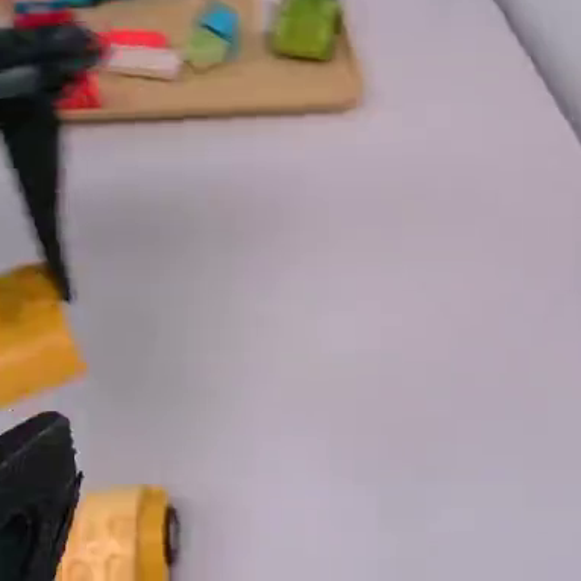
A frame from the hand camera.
How far from the tips of my gripper is the yellow car located at x=126, y=531 in millimetres?
237 mm
Work out how far left or right the yellow block located at x=21, y=349 is from the claw. I need it in millimetres.
left: 116 mm
